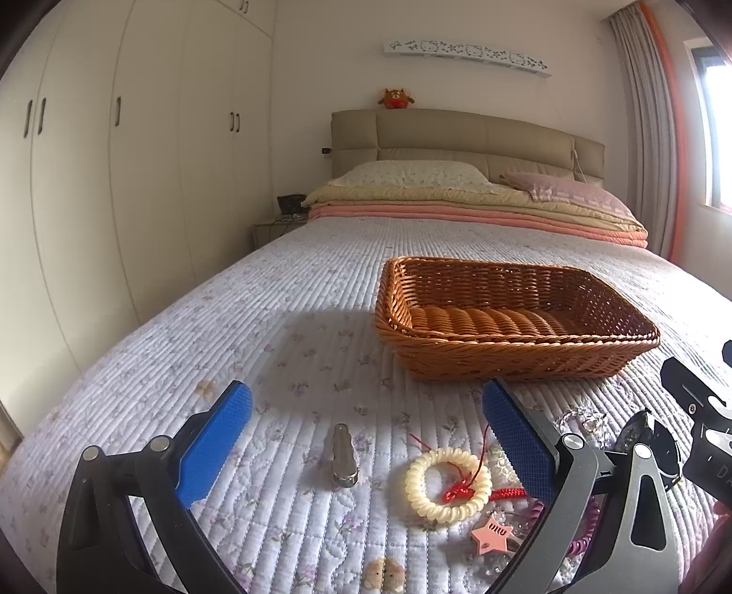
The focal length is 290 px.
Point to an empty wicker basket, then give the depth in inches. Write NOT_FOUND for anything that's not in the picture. (513,320), 11.3 in
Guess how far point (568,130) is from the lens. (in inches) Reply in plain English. 54.5 in.
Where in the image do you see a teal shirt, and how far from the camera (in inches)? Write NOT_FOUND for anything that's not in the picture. NOT_FOUND
